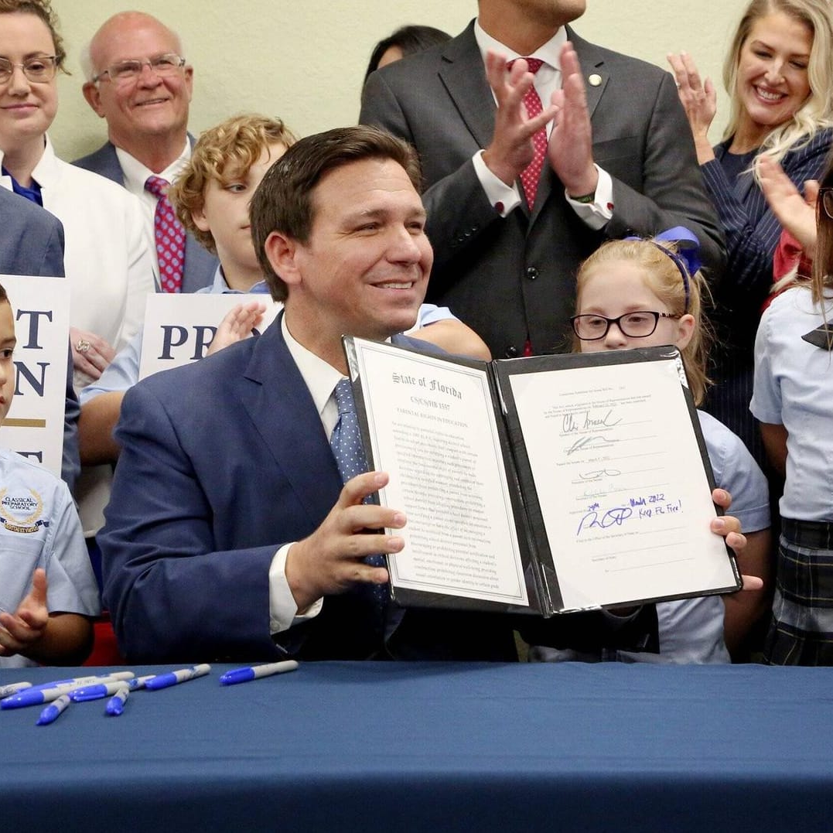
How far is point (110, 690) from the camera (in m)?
1.794
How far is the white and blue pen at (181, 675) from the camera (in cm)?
188.8
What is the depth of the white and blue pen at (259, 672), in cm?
190.7
